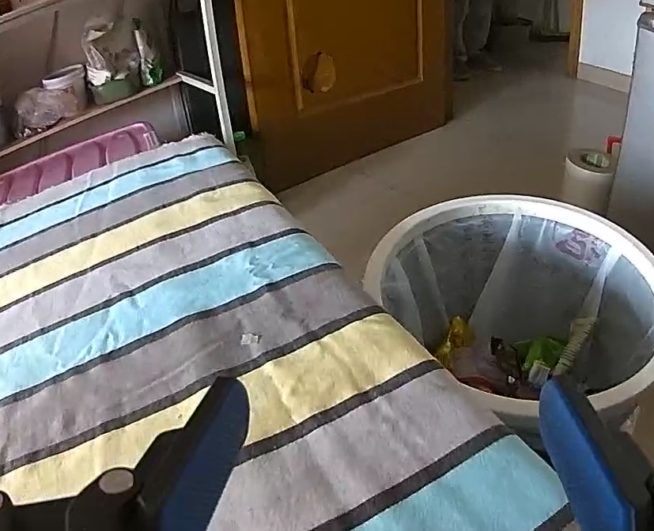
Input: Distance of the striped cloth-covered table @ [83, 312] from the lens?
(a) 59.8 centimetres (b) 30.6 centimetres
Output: (b) 30.6 centimetres
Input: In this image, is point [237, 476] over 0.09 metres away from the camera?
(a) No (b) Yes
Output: (b) Yes
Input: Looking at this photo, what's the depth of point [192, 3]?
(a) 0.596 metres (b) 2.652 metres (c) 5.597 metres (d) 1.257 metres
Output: (d) 1.257 metres
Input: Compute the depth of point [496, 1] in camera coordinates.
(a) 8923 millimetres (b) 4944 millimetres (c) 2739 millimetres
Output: (c) 2739 millimetres
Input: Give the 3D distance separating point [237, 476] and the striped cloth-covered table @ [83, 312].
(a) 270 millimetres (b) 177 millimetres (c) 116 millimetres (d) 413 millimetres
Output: (b) 177 millimetres
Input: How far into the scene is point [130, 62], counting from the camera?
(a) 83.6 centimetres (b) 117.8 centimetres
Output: (b) 117.8 centimetres
